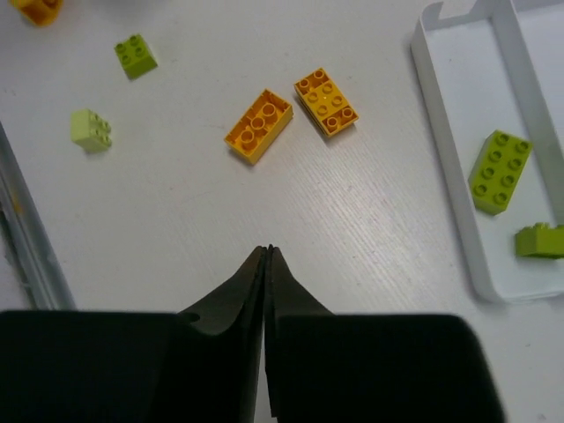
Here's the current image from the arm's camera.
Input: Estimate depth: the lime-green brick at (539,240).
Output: Maybe 25.5 cm.
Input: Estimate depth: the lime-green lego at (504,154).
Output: Maybe 28.4 cm.
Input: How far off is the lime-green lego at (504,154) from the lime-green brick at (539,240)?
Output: Roughly 7.5 cm.
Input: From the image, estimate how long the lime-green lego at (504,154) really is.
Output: Probably 6.7 cm.
